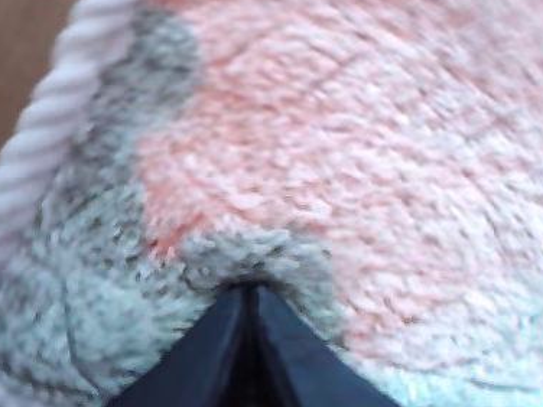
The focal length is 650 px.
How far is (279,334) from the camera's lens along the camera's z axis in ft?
0.355

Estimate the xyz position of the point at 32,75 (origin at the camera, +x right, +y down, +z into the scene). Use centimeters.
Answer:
(-4.8, -2.5, 12.6)

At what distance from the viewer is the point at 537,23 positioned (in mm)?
138

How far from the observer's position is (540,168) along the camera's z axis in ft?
0.452

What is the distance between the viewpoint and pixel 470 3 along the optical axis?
135 mm

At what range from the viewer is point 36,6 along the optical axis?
0.128 m

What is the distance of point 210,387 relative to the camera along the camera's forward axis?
0.299 ft

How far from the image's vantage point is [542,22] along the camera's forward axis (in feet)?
0.453

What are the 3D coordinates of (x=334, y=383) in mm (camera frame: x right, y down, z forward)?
(9, 25, 93)

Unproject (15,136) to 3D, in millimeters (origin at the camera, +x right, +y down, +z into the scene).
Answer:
(-50, -13, 124)

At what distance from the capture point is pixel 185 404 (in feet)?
0.284

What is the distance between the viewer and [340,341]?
0.131 m
